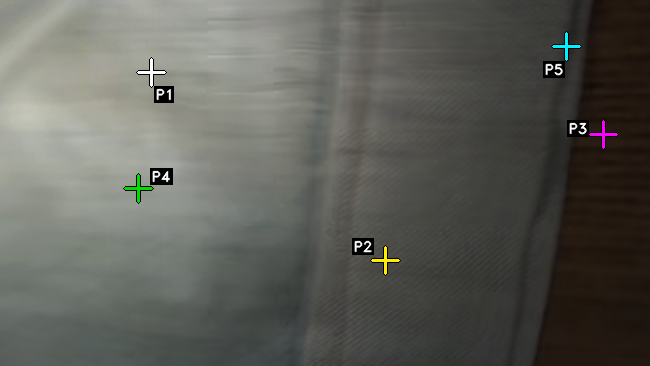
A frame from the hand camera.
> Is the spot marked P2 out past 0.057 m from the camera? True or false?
true
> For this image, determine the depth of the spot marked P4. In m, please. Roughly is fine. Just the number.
0.12
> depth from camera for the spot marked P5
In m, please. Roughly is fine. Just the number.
0.11
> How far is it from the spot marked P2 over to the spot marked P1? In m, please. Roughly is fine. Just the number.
0.05
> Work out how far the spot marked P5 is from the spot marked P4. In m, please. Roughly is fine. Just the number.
0.08
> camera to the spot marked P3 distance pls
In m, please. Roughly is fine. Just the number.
0.11
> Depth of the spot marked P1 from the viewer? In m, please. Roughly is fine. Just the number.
0.12
